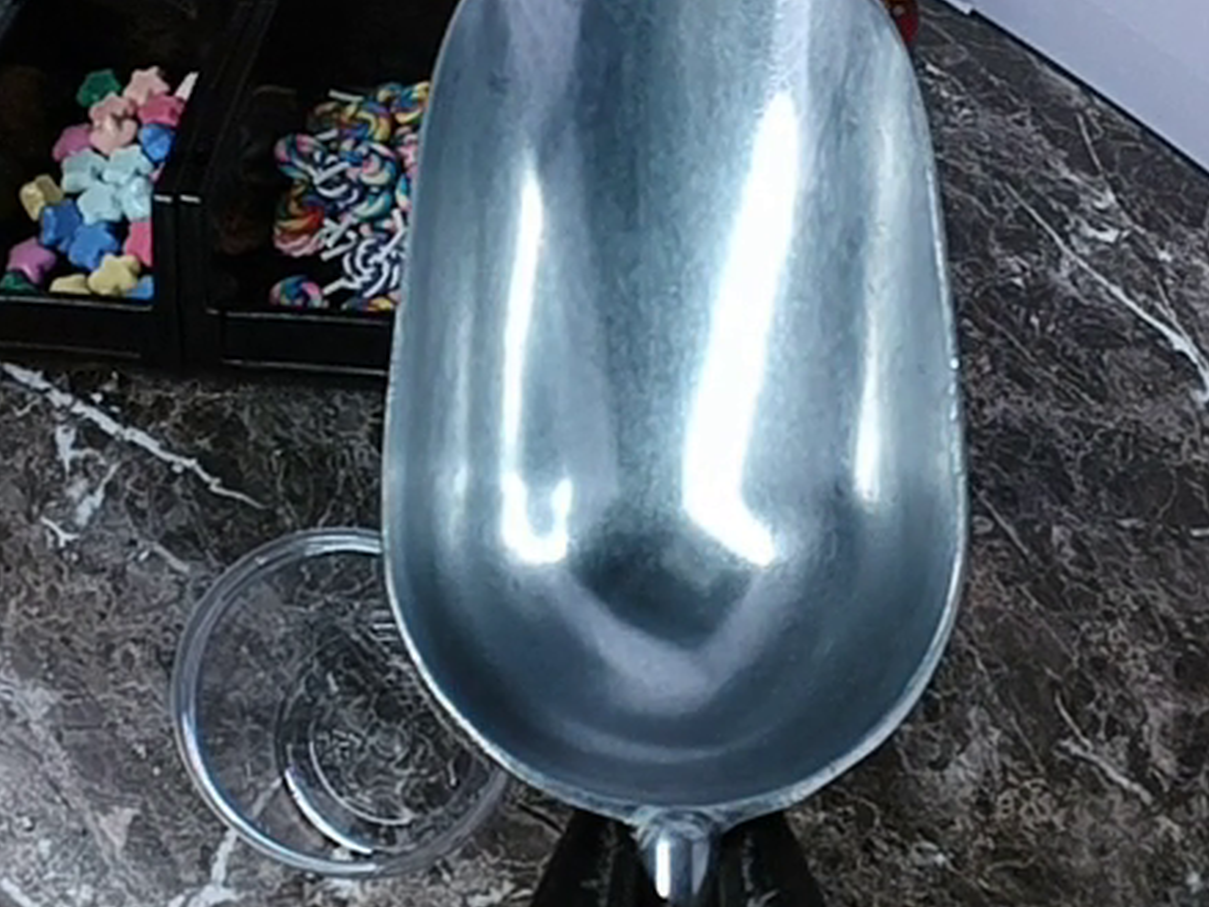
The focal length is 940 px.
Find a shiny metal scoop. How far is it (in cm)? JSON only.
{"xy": [671, 350], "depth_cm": 11.3}
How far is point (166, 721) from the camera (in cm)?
26.8
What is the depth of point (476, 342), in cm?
10.6
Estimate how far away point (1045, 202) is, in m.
0.449
